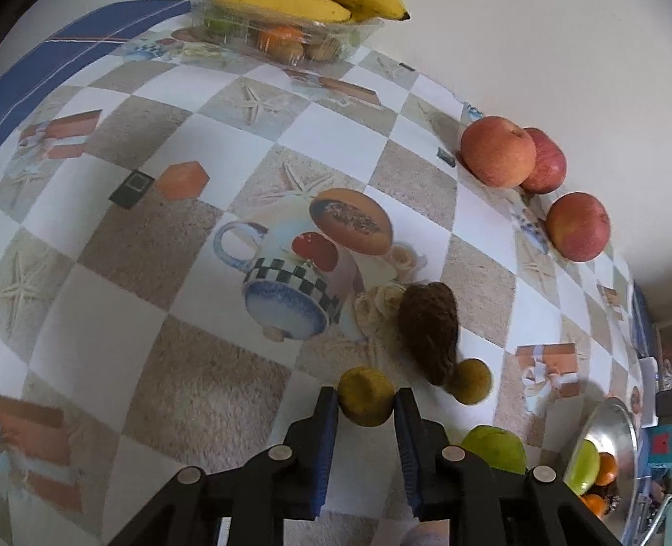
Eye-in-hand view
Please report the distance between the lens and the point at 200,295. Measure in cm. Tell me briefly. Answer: 13.5cm from the camera.
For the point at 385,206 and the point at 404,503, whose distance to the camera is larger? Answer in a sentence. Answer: The point at 385,206 lies farther out.
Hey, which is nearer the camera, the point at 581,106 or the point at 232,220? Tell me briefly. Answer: Looks like the point at 232,220.
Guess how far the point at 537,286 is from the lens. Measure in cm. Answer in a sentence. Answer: It's 21.6cm away.
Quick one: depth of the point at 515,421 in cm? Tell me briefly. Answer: Approximately 16.4cm.
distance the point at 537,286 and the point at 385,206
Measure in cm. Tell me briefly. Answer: Straight line: 14.8cm.
